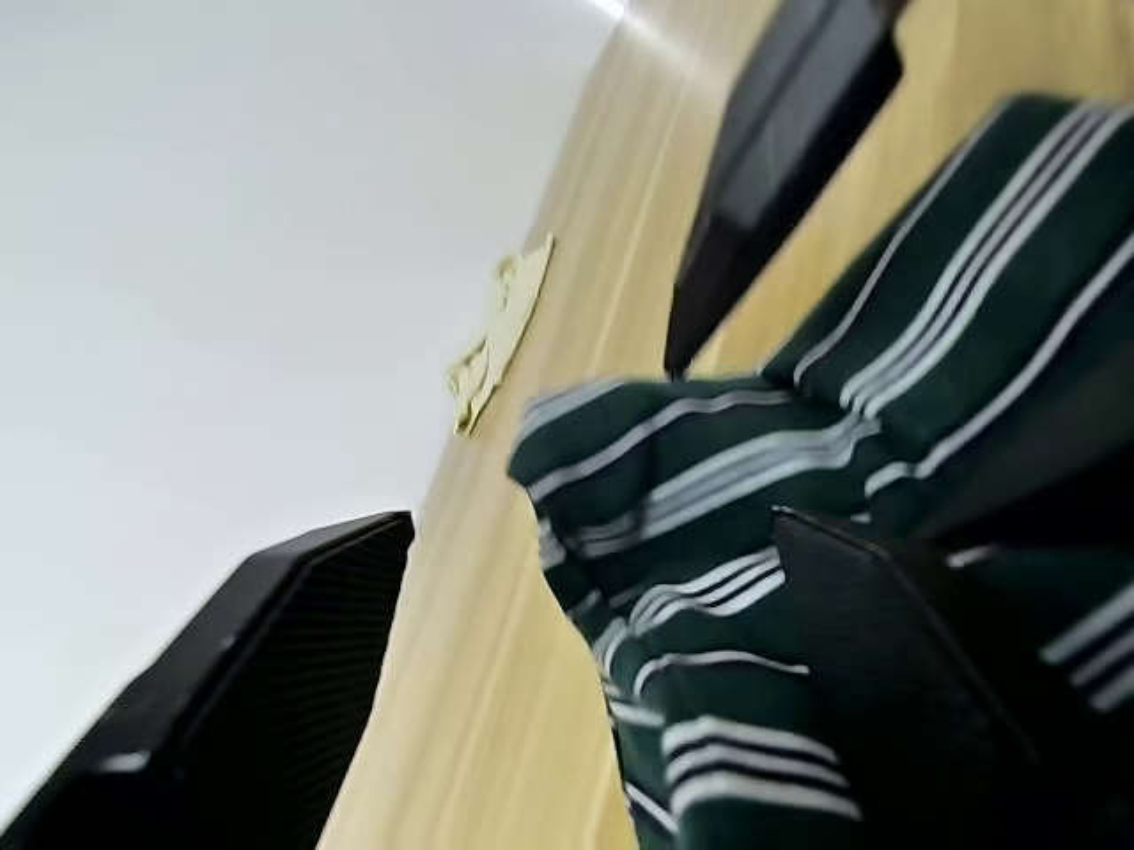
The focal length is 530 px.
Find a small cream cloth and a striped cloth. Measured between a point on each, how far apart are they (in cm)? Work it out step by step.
Small cream cloth: pixel (473, 376), depth ≈ 57.3 cm
Striped cloth: pixel (994, 291), depth ≈ 11.9 cm
Gap in the image plane ≈ 20.8 cm
Depth gap = 57.3 − 11.9 = 45.4 cm
Total distance = √(gap in the image plane² + depth gap²) = √(20.8² + 45.4²) = 49.9 cm
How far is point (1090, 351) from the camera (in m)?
0.102
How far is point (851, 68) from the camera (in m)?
0.080
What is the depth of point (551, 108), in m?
0.655
